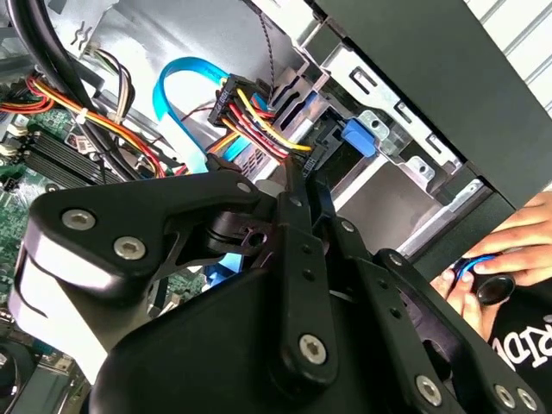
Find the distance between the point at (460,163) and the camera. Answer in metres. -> 0.159 metres
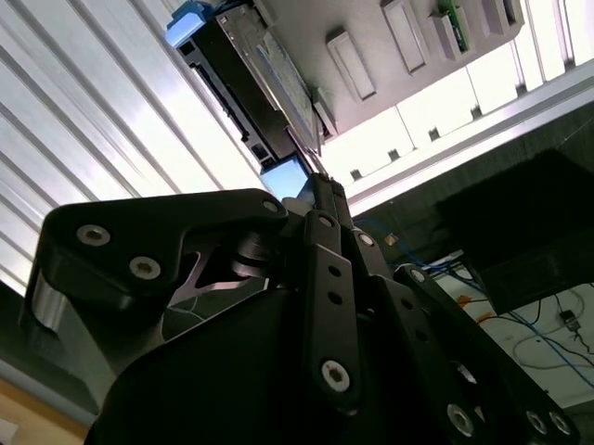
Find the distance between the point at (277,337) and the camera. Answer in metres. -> 0.077 metres
